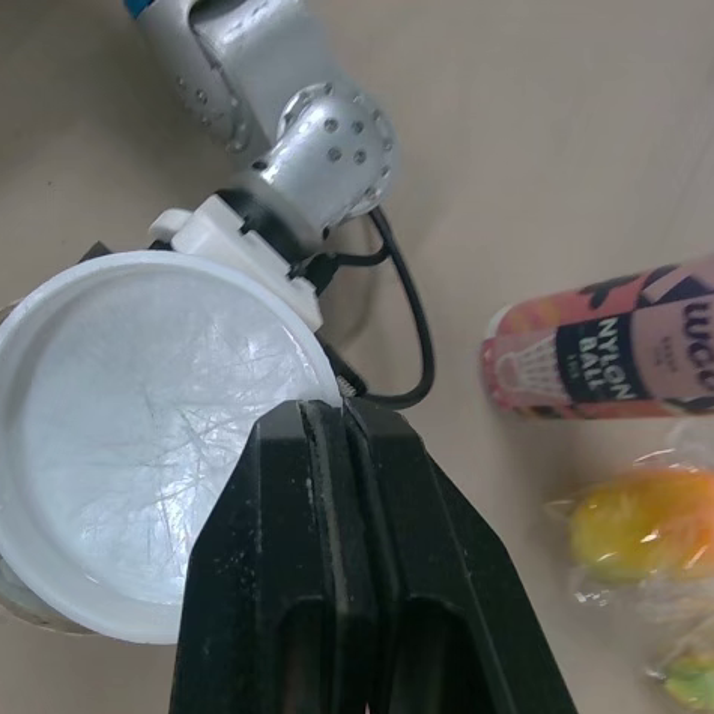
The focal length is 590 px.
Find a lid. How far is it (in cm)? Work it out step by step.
Position in the image: (130, 453)
Endpoints: (21, 578), (235, 271)
Size in the image = √((235 − 21)² + (578 − 271)²) = 374 px
True size ≈ 6.3 cm
Depth = focal length × true size / size in the image = 590 × 6.3 / 374 = 9.9 cm
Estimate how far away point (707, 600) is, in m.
0.332
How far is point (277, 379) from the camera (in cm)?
10.7
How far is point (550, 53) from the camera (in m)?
0.373
